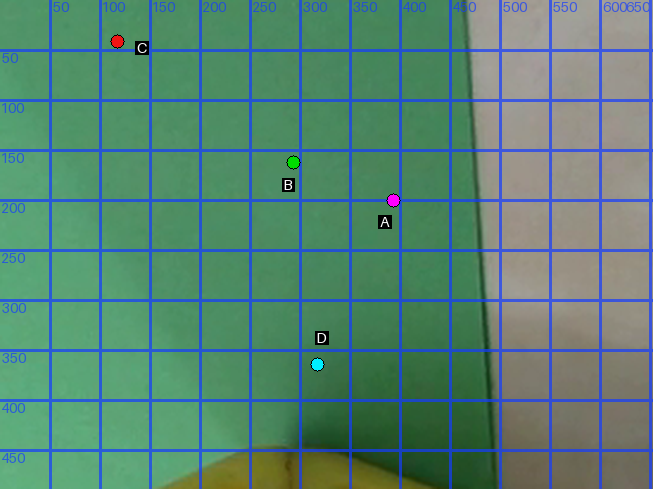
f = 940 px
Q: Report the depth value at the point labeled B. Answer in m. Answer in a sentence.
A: It's about 0.082 m away.
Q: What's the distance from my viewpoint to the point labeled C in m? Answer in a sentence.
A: I'd say 0.088 m.
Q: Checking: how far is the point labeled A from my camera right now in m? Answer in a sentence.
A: It's 0.077 m away.
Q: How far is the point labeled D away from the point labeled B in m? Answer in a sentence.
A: It comes to 0.020 m.
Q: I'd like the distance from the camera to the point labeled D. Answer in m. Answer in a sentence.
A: It's roughly 0.089 m from the lens.
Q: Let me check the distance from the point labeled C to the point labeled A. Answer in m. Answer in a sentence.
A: My estimate is 0.032 m.
